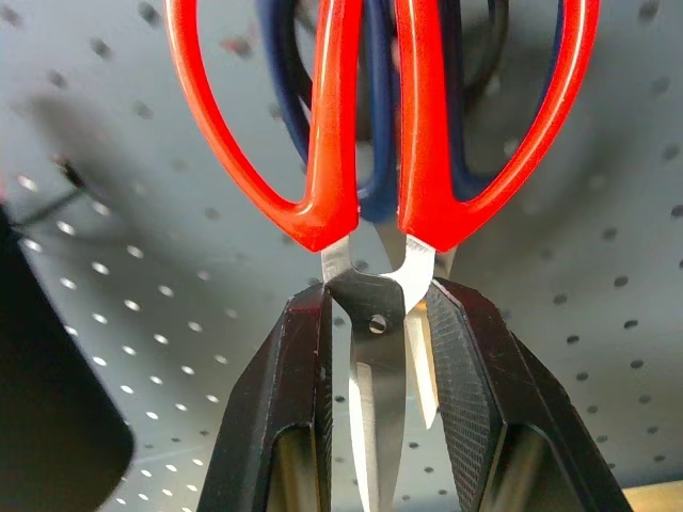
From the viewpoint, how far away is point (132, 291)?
23.4cm

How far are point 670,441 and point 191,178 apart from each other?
0.302m

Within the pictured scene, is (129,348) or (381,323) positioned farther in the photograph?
(129,348)

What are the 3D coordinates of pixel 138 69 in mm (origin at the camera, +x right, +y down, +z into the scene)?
(-83, -79, 172)

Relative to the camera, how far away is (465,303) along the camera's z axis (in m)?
0.083

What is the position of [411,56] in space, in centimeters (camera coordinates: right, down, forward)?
(1.3, -3.7, 7.7)

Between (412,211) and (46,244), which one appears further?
(46,244)

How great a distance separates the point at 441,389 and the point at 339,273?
0.035 meters

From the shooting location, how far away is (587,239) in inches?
7.25

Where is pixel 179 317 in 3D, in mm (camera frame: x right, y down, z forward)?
(-91, 33, 240)

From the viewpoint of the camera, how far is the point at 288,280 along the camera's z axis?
21.5 centimetres

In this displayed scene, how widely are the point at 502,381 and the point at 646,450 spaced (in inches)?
10.21

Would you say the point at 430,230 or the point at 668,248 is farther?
the point at 668,248

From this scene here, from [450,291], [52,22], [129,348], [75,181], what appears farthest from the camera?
[129,348]

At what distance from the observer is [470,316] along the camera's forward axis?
79mm

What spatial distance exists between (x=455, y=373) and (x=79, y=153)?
0.647 ft

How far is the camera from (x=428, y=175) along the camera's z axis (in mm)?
86

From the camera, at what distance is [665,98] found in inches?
5.90

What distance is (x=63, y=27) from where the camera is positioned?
16.8 centimetres

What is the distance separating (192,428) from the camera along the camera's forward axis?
0.294m

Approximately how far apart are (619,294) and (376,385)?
0.153 m

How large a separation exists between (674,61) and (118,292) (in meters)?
0.272

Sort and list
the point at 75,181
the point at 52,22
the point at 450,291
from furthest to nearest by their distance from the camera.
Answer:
the point at 75,181 → the point at 52,22 → the point at 450,291
